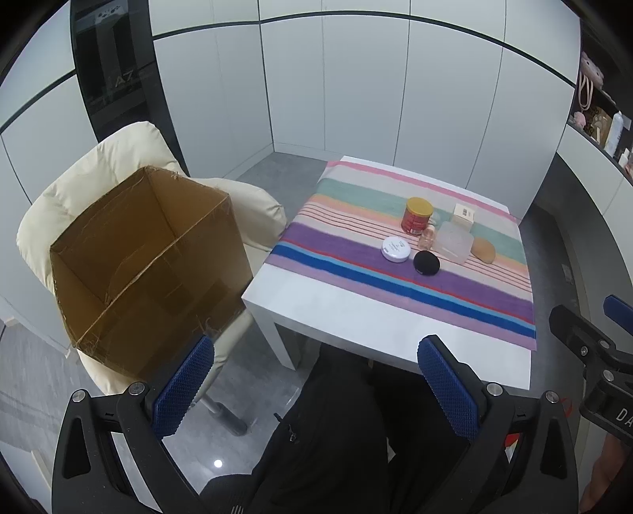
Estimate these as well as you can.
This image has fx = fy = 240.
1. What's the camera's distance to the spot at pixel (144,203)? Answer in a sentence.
The distance between the camera and the spot at pixel (144,203) comes out to 425 millimeters.
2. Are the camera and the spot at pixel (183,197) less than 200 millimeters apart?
no
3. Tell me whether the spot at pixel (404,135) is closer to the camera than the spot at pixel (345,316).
no
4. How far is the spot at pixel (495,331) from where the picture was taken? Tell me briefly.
The spot at pixel (495,331) sits 330 millimeters from the camera.
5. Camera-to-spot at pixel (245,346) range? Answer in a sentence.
As far as I can tell, the spot at pixel (245,346) is 796 millimeters from the camera.
